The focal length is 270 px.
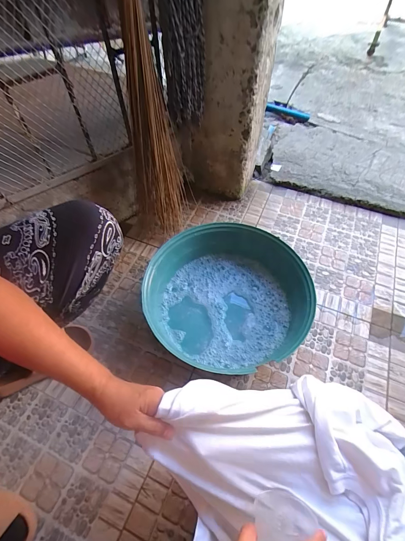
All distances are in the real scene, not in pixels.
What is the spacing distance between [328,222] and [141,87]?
63.0cm

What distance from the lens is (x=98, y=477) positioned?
0.504 meters

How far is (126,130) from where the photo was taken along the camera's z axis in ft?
2.233

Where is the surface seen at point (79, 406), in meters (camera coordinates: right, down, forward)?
(-0.255, 0.282, 0.569)

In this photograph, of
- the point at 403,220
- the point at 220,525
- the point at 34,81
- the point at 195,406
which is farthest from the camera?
the point at 403,220

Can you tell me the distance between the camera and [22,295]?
363 millimetres

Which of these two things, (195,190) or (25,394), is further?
(195,190)

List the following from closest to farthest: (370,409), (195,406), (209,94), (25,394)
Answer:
(195,406), (370,409), (25,394), (209,94)

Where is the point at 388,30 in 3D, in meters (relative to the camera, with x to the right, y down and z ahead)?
(1.222, -1.580, 1.809)

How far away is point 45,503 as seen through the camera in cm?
48.1

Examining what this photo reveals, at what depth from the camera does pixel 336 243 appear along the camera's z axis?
809 millimetres

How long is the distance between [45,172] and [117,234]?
0.328 metres

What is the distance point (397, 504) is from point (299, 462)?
0.388ft

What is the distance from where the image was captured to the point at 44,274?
380 mm

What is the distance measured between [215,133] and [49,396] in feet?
2.458

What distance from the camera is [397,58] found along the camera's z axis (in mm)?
1651

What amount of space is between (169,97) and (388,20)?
218.5 centimetres

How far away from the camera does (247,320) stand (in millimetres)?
654

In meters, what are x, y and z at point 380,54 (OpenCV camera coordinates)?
(1.138, -1.376, 1.755)

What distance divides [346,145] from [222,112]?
1.950 feet

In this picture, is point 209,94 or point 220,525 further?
point 209,94

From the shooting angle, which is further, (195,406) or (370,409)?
(370,409)

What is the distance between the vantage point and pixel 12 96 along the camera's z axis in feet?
1.613
